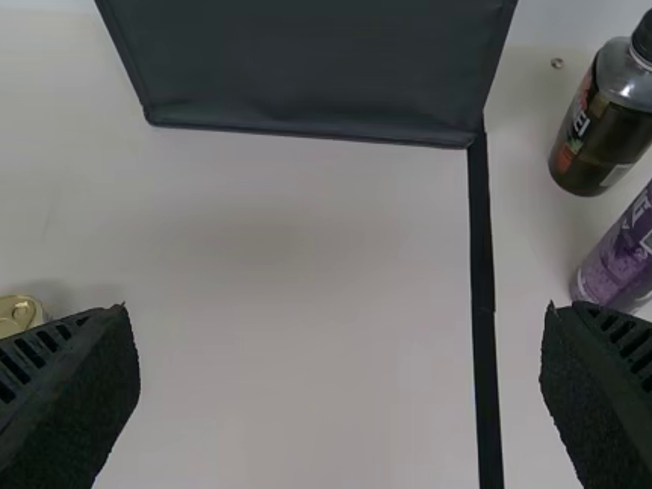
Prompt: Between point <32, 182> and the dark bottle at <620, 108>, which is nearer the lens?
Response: The dark bottle at <620, 108>.

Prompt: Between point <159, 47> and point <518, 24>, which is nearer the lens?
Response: Point <159, 47>.

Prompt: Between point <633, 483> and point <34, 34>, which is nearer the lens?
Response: Point <633, 483>.

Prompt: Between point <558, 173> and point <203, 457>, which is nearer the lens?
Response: Point <203, 457>.

